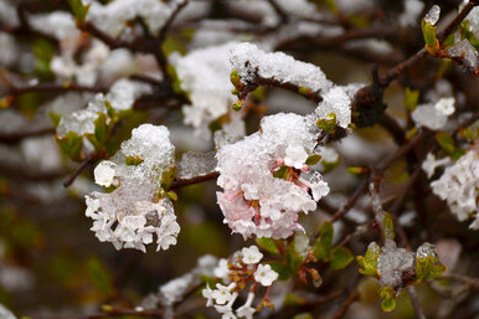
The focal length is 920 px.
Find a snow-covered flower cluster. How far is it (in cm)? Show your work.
Location: (277, 150)
Edge pixels: (257, 235), (297, 61)
Size in the image = √((297 − 257)² + (235 − 61)²) = 179 px
True size ≈ 7.5 cm
Distance from the camera = focal length × true size ÷ size in the image = 920 × 7.5 ÷ 179 = 38.5 cm
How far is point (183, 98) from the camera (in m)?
0.537
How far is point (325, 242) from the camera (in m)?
0.435
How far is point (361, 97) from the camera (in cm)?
43.9
